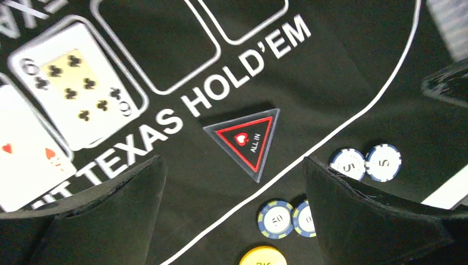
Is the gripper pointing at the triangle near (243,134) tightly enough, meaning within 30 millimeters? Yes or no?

no

